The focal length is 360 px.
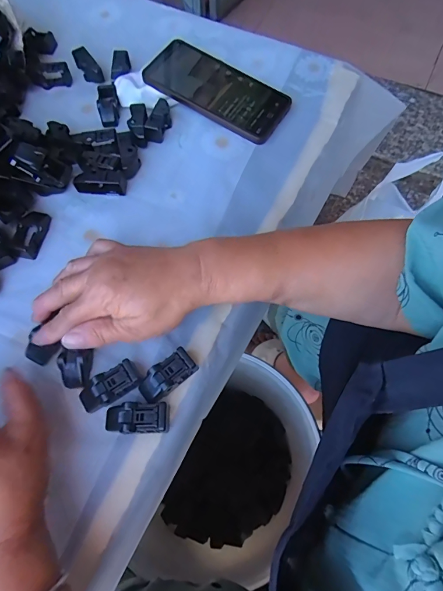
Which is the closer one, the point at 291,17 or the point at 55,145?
the point at 55,145

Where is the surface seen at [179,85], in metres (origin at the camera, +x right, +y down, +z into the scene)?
(-0.048, -0.243, 0.419)

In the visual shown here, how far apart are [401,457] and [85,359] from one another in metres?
0.241

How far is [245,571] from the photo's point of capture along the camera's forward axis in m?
0.468

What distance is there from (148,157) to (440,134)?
987 millimetres

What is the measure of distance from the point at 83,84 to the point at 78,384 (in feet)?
1.210

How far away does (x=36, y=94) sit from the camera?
445mm

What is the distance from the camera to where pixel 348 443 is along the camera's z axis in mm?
208

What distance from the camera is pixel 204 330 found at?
32.1cm

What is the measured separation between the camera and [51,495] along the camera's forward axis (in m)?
0.271

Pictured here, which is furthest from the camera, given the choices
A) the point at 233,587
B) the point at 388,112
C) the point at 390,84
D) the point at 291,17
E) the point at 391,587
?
the point at 291,17

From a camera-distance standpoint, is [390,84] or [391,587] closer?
[391,587]

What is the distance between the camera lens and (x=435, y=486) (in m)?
0.195

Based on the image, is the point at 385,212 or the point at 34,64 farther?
the point at 385,212

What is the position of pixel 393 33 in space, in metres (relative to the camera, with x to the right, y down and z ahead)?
(0.521, -0.795, 1.103)

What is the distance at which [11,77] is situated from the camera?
16.92 inches

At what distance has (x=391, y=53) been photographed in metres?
1.169

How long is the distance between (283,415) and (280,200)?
16.09 inches

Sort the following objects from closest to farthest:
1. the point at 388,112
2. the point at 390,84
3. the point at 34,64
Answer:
the point at 34,64 → the point at 388,112 → the point at 390,84

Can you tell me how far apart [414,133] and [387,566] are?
3.720ft

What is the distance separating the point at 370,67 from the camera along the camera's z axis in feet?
4.105

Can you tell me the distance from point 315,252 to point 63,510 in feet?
0.896

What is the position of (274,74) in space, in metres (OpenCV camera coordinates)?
(0.066, -0.274, 0.451)
